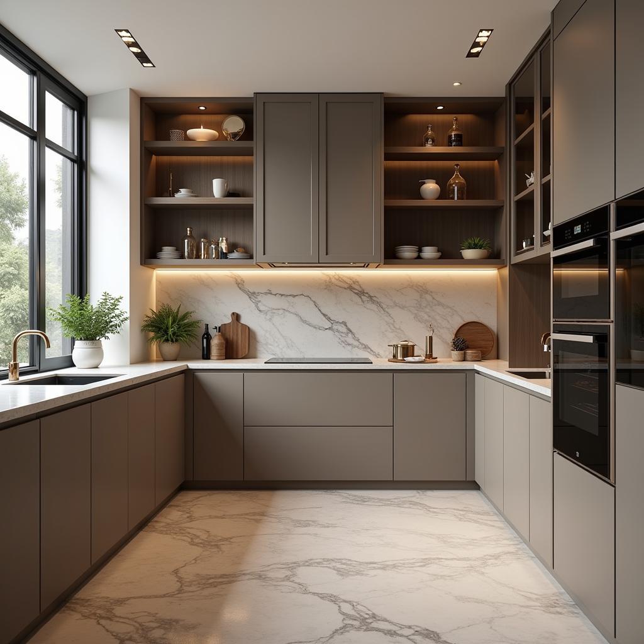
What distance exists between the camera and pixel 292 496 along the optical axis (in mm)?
3824

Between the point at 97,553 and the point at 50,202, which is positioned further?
the point at 50,202

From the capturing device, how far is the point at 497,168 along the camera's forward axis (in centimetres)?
435

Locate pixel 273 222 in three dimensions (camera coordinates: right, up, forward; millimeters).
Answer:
(-329, 669, 4062)

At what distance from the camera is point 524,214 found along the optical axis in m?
3.74

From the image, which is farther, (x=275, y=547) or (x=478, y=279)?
(x=478, y=279)

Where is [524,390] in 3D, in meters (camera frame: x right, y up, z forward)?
(0.97, -0.33, 2.90)

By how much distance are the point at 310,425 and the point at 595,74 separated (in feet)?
8.39

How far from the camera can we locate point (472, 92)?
4.07m

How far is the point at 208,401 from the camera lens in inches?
154

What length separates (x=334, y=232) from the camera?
160 inches

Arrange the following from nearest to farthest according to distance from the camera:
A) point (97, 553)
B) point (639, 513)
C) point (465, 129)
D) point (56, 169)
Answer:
point (639, 513), point (97, 553), point (56, 169), point (465, 129)

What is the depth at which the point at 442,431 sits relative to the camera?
3.90 metres

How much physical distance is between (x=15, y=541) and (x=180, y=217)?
297 centimetres

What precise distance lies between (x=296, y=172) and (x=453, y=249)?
4.24 ft

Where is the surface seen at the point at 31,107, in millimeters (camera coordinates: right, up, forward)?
(-1646, 1212, 3406)

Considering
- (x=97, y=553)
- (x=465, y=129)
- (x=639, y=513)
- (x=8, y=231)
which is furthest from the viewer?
(x=465, y=129)

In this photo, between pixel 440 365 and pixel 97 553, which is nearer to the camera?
pixel 97 553

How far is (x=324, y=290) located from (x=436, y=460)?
1486 millimetres

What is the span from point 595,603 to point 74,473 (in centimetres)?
196

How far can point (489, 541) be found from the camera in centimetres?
304

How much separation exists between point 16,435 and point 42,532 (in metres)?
0.40

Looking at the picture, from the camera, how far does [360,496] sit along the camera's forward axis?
12.6 feet
